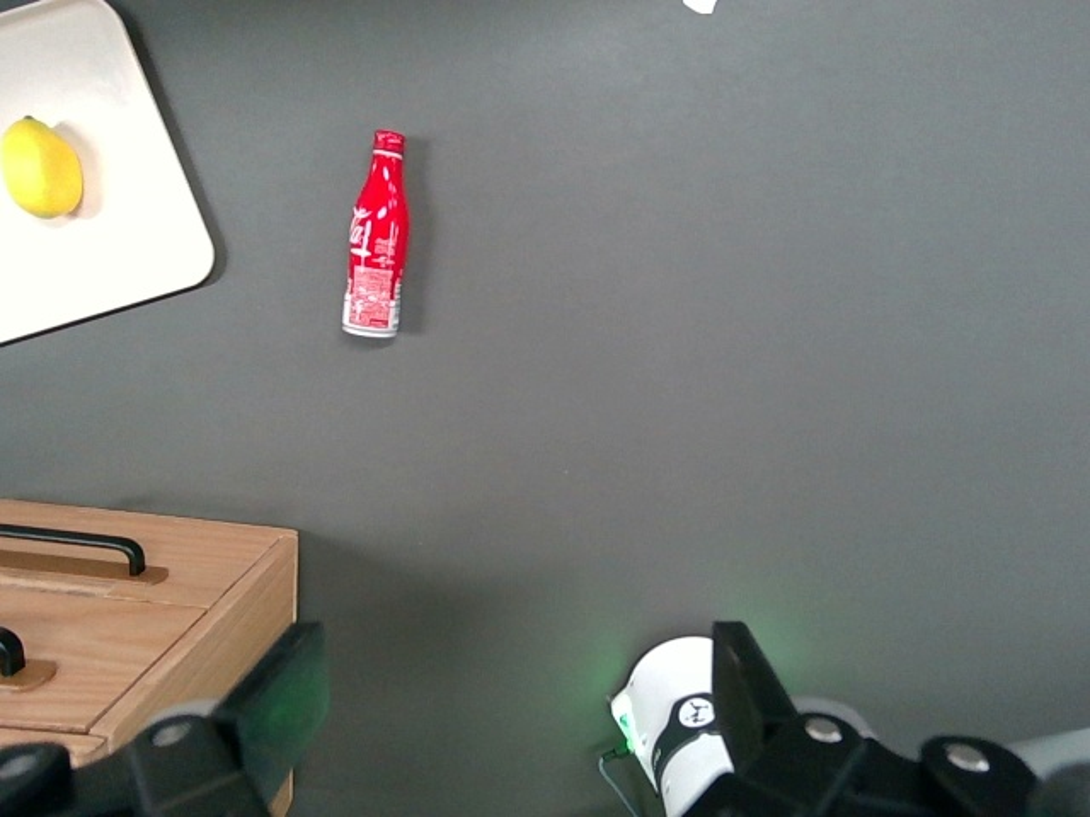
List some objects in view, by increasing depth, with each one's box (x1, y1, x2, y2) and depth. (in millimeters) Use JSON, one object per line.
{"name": "wooden drawer cabinet", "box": [0, 500, 298, 764], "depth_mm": 504}
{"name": "yellow lemon", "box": [0, 116, 83, 218], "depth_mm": 580}
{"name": "red bottle", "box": [342, 131, 409, 337], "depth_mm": 607}
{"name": "white tray", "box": [0, 0, 215, 342], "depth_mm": 636}

